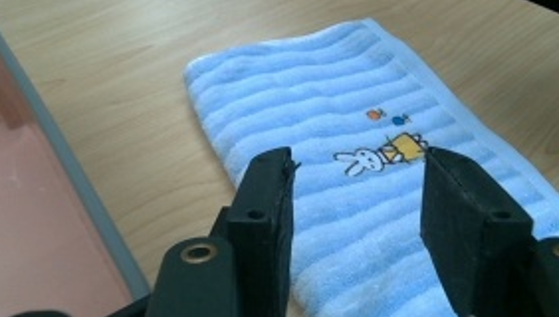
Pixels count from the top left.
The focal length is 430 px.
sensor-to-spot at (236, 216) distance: 7.4 cm
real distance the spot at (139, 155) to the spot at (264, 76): 9.6 cm
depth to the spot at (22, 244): 23.1 cm
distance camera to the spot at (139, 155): 27.6 cm
